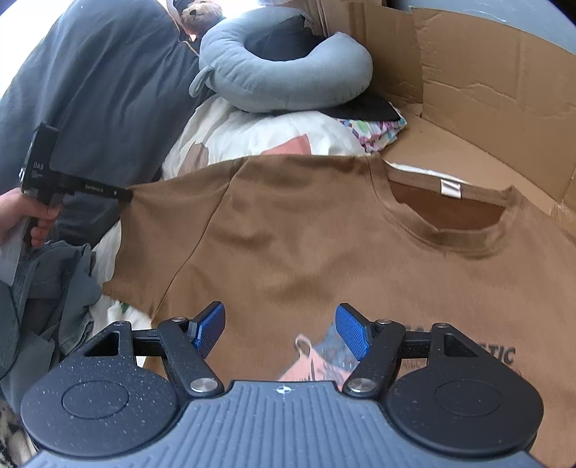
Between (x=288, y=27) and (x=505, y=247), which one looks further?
(x=288, y=27)

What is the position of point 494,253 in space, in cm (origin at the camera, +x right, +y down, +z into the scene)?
(21.2, 1.2, 21.6)

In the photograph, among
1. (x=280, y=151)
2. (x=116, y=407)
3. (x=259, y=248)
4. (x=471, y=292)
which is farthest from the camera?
(x=280, y=151)

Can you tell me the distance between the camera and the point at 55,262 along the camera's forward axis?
29.7 cm

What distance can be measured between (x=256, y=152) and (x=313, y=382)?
0.326 m

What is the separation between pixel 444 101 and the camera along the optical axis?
0.353 m

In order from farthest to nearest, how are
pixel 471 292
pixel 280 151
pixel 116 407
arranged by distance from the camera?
pixel 280 151 → pixel 471 292 → pixel 116 407

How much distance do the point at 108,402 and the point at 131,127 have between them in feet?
1.537

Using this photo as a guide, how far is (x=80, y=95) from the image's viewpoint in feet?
0.988

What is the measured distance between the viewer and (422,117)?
423 mm

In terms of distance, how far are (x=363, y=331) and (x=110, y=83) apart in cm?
50.7

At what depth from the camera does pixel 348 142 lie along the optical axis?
339mm

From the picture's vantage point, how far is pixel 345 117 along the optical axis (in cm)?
36.0

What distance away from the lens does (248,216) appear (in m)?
0.309

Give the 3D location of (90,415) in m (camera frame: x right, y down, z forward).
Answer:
(-0.042, 0.037, 0.037)

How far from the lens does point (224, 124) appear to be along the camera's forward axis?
1.340 ft

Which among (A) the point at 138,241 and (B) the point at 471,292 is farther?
(A) the point at 138,241

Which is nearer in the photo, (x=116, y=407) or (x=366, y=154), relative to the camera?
(x=116, y=407)

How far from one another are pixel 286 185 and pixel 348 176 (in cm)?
7.6

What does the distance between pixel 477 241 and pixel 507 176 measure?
18.3 centimetres

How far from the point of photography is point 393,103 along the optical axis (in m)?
0.461

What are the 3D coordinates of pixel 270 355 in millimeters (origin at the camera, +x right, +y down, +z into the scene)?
(-15, 103, 232)

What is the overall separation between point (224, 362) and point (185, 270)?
4.70 inches
